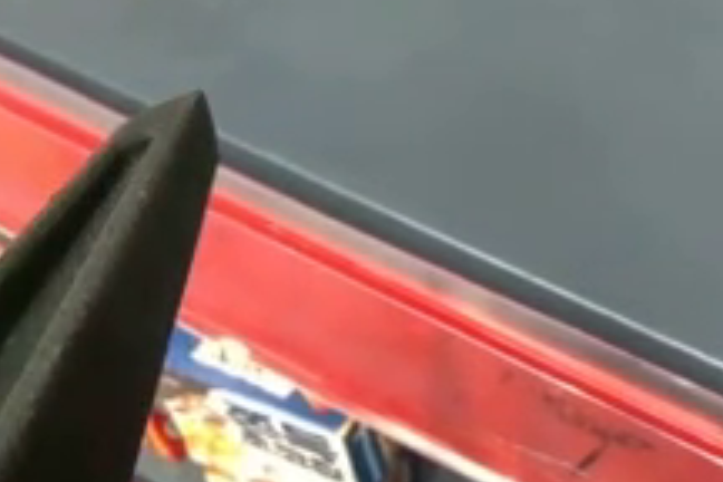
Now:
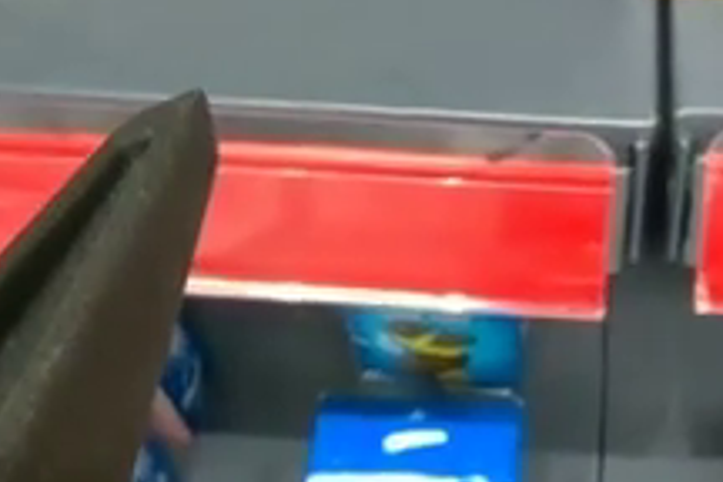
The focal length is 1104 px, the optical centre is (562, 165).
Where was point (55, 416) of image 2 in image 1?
on the gripper
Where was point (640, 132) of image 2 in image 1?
out of view
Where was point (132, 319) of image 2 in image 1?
on the gripper
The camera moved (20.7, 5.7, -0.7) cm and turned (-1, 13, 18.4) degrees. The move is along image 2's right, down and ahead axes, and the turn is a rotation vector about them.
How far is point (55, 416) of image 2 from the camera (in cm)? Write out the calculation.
Same point in image 1: it moves with the camera, so can't triangulate
Depth by eye ≈ 8.2 cm
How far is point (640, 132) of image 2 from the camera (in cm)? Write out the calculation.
Same point in image 1: out of view, so can't triangulate
Depth by eye ≈ 24.1 cm
